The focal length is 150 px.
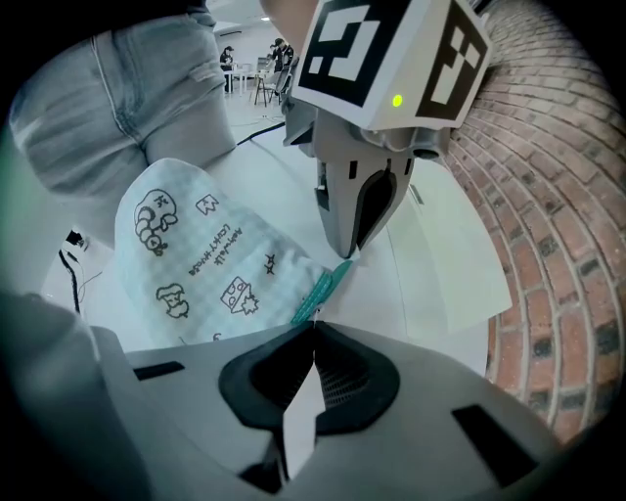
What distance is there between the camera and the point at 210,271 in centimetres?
9.6

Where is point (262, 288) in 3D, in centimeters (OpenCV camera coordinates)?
(-4.1, 3.0, 10.8)

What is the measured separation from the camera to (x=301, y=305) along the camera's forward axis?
114mm

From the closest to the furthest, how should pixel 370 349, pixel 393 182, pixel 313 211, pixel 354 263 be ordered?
1. pixel 370 349
2. pixel 393 182
3. pixel 354 263
4. pixel 313 211

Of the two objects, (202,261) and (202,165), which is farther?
(202,165)

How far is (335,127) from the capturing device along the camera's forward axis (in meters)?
0.067

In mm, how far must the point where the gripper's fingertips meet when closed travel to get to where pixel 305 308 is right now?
8

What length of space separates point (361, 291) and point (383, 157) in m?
0.127

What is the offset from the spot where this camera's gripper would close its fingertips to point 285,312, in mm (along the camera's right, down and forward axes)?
(-16, -4, 1)

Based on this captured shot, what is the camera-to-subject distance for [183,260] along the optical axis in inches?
3.34

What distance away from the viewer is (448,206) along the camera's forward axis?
6.72 inches

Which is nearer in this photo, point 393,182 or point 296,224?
point 393,182

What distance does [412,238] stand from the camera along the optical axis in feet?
0.511

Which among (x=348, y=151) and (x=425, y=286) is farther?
(x=425, y=286)

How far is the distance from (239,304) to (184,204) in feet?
0.286

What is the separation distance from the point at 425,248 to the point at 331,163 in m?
0.130

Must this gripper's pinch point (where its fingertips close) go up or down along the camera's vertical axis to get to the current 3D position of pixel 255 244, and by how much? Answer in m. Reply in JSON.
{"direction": "up", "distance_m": 0.057}

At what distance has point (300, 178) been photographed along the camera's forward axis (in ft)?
0.708

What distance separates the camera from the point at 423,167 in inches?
8.49

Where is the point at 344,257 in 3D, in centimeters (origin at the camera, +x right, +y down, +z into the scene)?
(3.2, 0.9, 15.6)

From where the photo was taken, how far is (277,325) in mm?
103

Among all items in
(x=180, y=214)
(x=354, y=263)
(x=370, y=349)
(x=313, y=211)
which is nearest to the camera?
(x=370, y=349)

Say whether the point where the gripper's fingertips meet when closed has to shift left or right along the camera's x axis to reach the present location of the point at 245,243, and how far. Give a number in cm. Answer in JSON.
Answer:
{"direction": "left", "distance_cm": 4.7}

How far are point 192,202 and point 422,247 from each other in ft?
0.716

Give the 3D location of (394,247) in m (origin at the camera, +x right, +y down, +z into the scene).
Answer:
(0.107, -0.003, 0.184)

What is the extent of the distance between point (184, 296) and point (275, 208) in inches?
5.49

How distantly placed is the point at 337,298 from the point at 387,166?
4.99 inches
